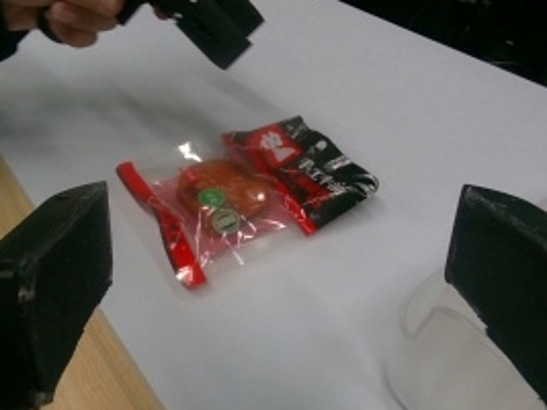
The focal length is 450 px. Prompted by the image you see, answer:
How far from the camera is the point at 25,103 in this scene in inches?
15.36

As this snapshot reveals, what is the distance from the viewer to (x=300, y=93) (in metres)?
0.445

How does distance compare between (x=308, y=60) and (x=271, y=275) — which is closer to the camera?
(x=271, y=275)

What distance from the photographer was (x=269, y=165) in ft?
1.107

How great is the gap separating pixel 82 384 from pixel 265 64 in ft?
1.202

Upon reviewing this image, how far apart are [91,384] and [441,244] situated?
23.7 cm

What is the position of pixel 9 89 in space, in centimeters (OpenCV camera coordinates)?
(-25.5, -11.2, 40.4)

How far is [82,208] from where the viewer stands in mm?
78

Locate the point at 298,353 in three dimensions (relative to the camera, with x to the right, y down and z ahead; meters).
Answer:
(0.013, 0.080, 0.246)

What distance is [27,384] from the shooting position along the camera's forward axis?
64 millimetres

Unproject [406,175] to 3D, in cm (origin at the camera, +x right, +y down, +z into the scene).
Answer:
(10.6, -2.4, 36.7)

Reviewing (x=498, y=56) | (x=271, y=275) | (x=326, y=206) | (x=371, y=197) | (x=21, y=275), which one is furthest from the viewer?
(x=498, y=56)

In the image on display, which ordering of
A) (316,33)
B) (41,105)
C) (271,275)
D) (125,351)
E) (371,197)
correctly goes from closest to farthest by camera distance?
1. (125,351)
2. (271,275)
3. (371,197)
4. (41,105)
5. (316,33)

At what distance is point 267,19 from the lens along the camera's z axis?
0.575 metres

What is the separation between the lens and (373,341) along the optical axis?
0.843ft

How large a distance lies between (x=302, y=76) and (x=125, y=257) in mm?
284

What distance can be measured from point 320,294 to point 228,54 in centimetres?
15.2

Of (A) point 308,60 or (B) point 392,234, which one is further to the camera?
(A) point 308,60

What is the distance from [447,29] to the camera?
1.760 m

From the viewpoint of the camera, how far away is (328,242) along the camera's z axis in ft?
1.003

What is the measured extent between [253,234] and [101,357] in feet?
0.387

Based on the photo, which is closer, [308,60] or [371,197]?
[371,197]
